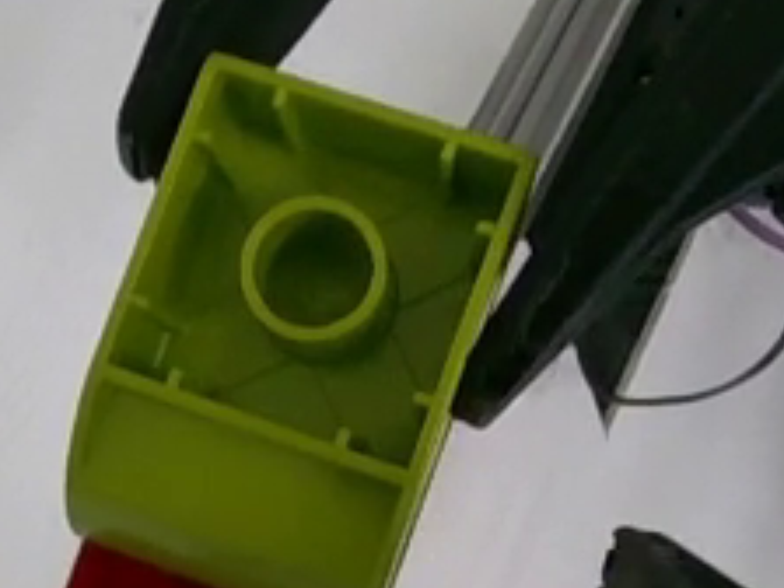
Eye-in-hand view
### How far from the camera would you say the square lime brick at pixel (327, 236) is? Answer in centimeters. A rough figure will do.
approx. 13 centimeters

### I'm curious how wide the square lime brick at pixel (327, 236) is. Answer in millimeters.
approx. 31 millimeters

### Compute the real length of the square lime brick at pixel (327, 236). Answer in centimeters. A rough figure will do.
approx. 5 centimeters

